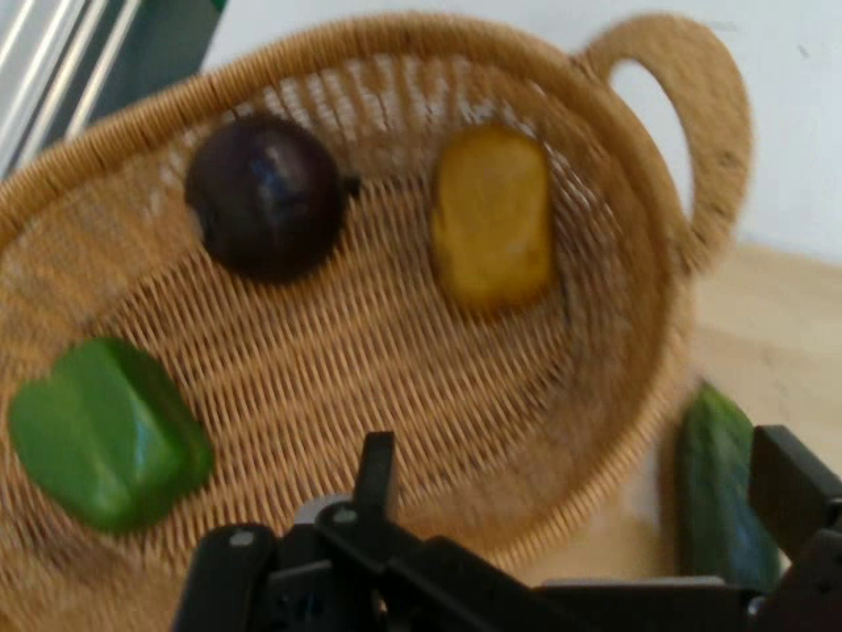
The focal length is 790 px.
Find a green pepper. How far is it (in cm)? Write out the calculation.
Location: (107, 435)
Opposite edges: (54, 366), (165, 514)
Apparent size = √((165 - 54)² + (514 - 366)²) = 185 px
Real size ≈ 8.1 cm
Distance from the camera = focal length · real size / apparent size = 790 · 8.1 / 185 = 34.6 cm
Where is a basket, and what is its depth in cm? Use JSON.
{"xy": [521, 411], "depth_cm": 36.3}
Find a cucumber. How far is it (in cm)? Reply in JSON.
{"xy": [724, 540], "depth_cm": 29.5}
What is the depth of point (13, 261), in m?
0.391
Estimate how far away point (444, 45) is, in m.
0.362
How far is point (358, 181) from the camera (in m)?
0.411
